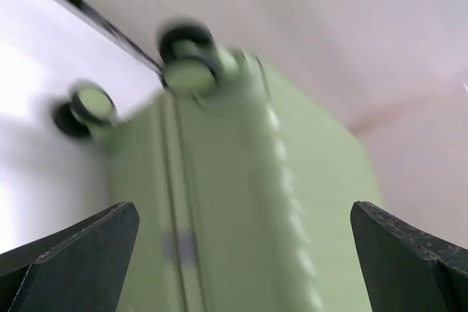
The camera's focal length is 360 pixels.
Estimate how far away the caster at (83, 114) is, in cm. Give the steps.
Actual size ≈ 7.0 cm
Edge pixels: (65, 133), (105, 93)
Size in pixels = √((105 - 65)² + (133 - 93)²) = 57 px
Distance from the camera = focal length · actual size / size in pixels = 360 · 7.0 / 57 = 44.2 cm
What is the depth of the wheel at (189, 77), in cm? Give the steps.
Actual size ≈ 4.7 cm
Edge pixels: (162, 77), (217, 77)
Size in pixels = 217 - 162 = 55 px
Distance from the camera = focal length · actual size / size in pixels = 360 · 4.7 / 55 = 30.8 cm
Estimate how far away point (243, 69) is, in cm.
33.3
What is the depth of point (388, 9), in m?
0.635
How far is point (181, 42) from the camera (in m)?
0.299
